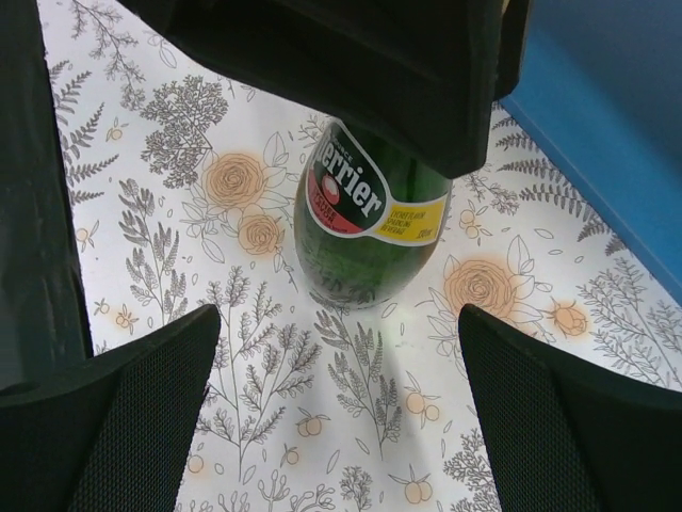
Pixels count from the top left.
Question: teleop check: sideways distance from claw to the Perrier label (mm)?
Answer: Right 11mm.

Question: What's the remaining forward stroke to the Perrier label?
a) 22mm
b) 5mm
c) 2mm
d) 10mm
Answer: a)

